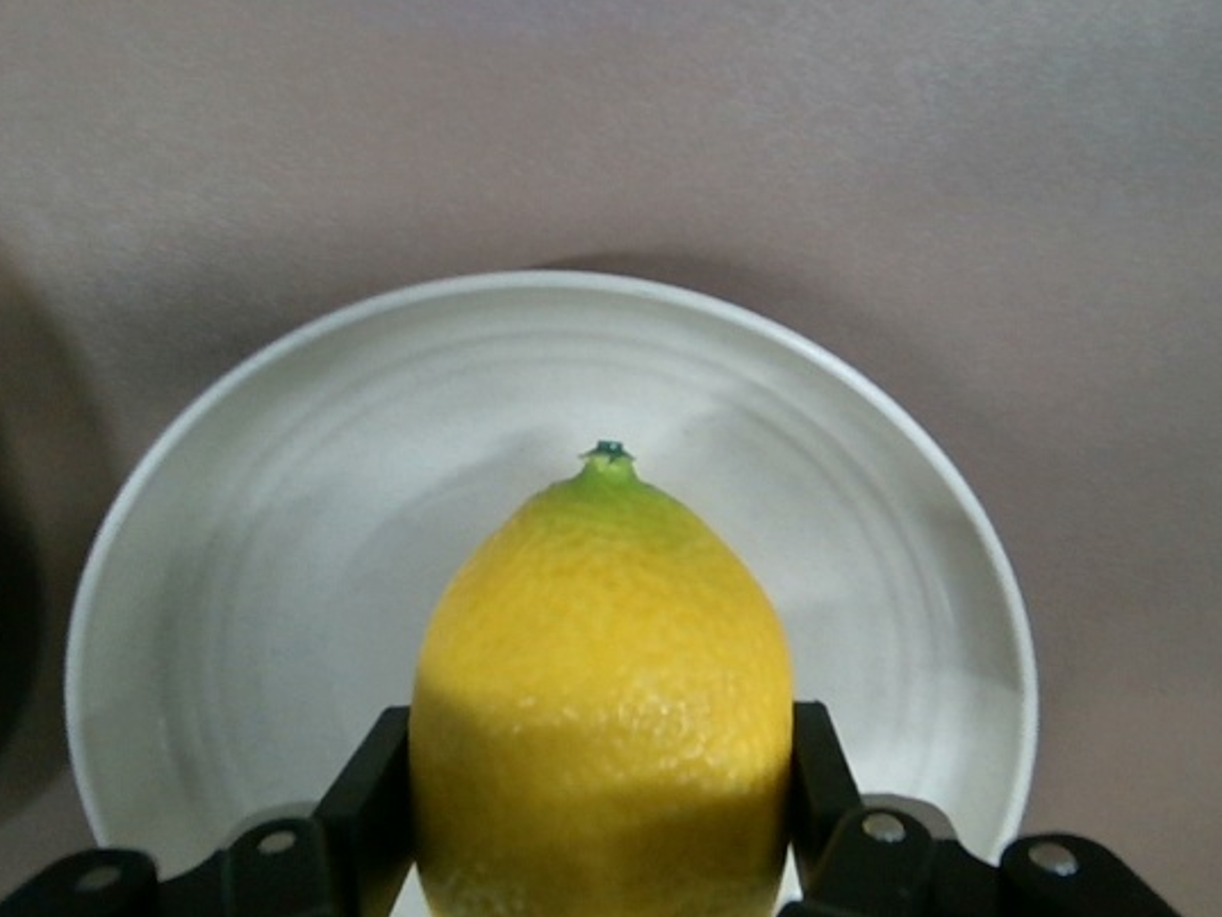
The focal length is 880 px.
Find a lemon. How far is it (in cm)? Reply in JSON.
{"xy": [604, 686], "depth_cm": 11.8}
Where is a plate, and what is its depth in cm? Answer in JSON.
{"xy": [276, 554], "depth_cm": 18.7}
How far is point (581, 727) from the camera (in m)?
0.12
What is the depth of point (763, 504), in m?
0.19
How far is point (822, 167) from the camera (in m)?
0.18
